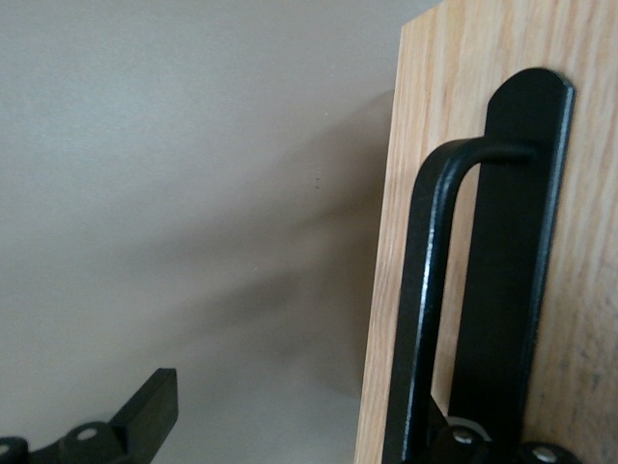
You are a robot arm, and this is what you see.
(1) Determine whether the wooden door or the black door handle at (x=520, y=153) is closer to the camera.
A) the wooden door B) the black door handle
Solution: B) the black door handle
